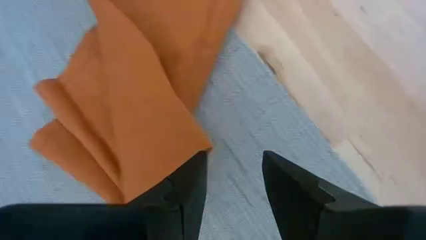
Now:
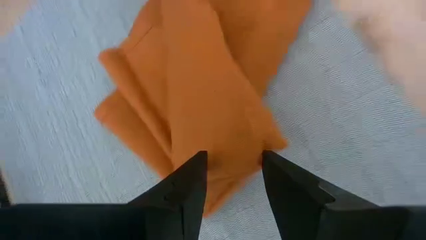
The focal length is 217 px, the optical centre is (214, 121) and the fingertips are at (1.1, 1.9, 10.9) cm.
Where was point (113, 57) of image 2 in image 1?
[51, 87]
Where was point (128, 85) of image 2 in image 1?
[69, 114]
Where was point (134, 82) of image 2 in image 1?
[75, 111]
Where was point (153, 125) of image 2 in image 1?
[99, 153]
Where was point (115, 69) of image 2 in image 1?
[53, 99]
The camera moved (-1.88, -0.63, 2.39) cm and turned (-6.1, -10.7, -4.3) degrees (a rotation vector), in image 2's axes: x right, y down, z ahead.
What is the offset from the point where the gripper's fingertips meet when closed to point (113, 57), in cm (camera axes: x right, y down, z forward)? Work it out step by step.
Match in image 1: (51, 87)
Lens distortion: small
Corrected for the turn = (51, 87) rotated by (6.1, 10.7, 4.3) degrees = (108, 58)
Disparity in x = 108 - 113 = -5 px, too small to triangulate
Depth by eye: about 17.8 cm
Right of the camera = (x - centre x) * depth / focal length = (113 - 214) * 17.8 / 217 = -8.3 cm
Down from the camera = (y - centre y) * depth / focal length = (57 - 121) * 17.8 / 217 = -5.2 cm
From the fingertips = (right, down, depth) - fingertips = (-8.3, -5.2, 17.8) - (1.1, 1.9, 10.9) = (-9.4, -7.1, 6.9) cm
Between the fingers? no
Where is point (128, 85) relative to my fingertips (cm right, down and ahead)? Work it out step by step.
Match in image 1: (69, 114)
Lens distortion: small
Corrected for the turn = (69, 114) rotated by (6.1, 10.7, 4.3) degrees = (122, 84)
Disparity in x = 122 - 128 = -6 px, too small to triangulate
Depth by eye: about 17.5 cm
Right of the camera = (x - centre x) * depth / focal length = (128 - 214) * 17.5 / 217 = -6.9 cm
Down from the camera = (y - centre y) * depth / focal length = (85 - 121) * 17.5 / 217 = -2.9 cm
From the fingertips = (right, down, depth) - fingertips = (-6.9, -2.9, 17.5) - (1.1, 1.9, 10.9) = (-8.0, -4.8, 6.6) cm
Between the fingers? no
